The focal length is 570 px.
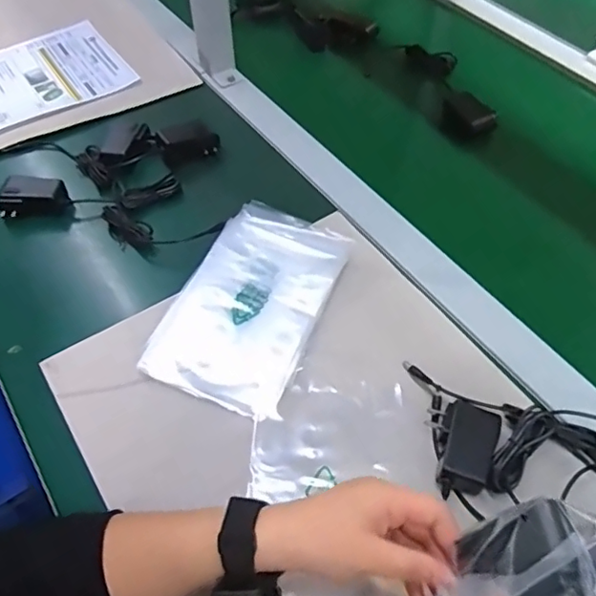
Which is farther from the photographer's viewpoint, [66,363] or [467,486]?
[66,363]

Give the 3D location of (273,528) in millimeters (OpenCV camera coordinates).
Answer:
(-16, 153, 381)

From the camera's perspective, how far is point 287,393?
0.526 metres

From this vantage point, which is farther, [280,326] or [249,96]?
[249,96]

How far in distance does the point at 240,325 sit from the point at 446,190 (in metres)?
0.844

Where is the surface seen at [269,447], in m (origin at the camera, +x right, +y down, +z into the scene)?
(-0.025, 0.130, 0.500)

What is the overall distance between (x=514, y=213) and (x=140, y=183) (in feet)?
2.765

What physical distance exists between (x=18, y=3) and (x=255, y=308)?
2.970 ft

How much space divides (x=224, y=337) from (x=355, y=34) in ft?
1.914

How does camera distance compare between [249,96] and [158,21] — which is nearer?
[249,96]

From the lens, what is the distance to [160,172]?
70.0 centimetres

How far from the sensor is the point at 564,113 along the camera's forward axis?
40.73 inches

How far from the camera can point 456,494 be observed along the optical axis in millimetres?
471

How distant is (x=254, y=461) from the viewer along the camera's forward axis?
49.3cm

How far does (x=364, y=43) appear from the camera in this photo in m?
0.900

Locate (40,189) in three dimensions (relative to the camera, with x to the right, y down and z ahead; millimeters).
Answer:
(-293, -124, 655)

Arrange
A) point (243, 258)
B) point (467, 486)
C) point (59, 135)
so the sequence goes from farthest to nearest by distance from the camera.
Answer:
point (59, 135) > point (243, 258) > point (467, 486)

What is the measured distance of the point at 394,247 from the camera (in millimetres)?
642

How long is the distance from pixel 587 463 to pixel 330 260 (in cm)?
30.5

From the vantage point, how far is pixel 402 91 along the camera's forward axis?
0.960 m

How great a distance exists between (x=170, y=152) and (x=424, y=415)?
43.1 cm

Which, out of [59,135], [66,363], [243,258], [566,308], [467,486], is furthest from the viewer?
[566,308]

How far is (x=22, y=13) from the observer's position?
1.110 m
